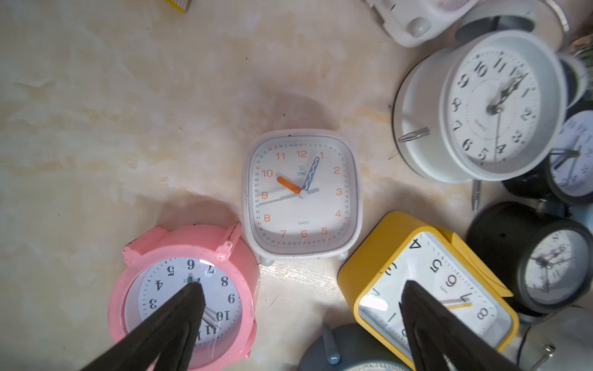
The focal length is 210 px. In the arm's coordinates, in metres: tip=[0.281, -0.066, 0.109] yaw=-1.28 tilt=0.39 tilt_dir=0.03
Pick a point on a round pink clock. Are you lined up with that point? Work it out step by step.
Round pink clock: pixel (216, 289)
Where the gripper would land: (290, 242)
Error right in the image ≈ -0.057 m
Error up in the image ≈ -0.038 m
Image right, in the arm's axes = (cos(yaw), sin(yaw)) = (cos(-1.28), sin(-1.28)) = (0.287, -0.958)
Image up, in the arm's axes = (-sin(yaw), cos(yaw)) = (0.958, 0.287)
Move = error right × image right + error up × image up = -0.057 × (0.287, -0.958) + (-0.038) × (0.958, 0.287) = (-0.053, 0.044) m
Goal = tip + move = (0.281, -0.066) + (-0.053, 0.044) = (0.228, -0.022) m
Length of the move = √((-0.053)² + 0.044²) = 0.069 m
Lined up (within 0.02 m)? 0.069 ≥ 0.02, so no
